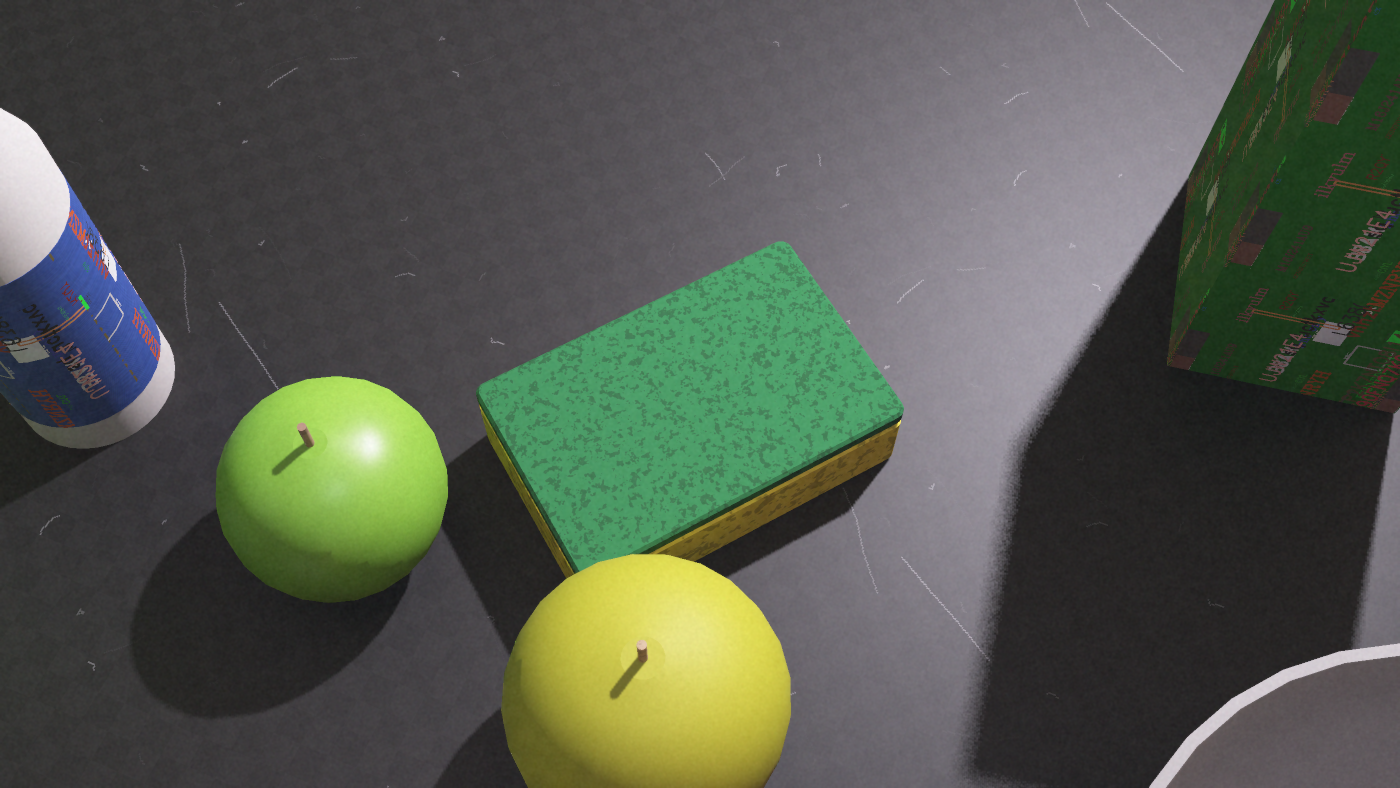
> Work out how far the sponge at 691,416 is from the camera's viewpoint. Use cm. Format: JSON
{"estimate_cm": 45}
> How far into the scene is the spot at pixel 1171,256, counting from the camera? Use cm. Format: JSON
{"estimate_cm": 51}
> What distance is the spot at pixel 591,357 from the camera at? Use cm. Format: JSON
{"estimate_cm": 45}
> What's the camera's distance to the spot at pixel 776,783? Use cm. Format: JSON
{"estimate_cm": 43}
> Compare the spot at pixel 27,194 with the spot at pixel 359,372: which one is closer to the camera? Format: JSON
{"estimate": "spot at pixel 27,194"}
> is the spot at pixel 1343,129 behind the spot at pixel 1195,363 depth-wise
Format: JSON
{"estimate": false}
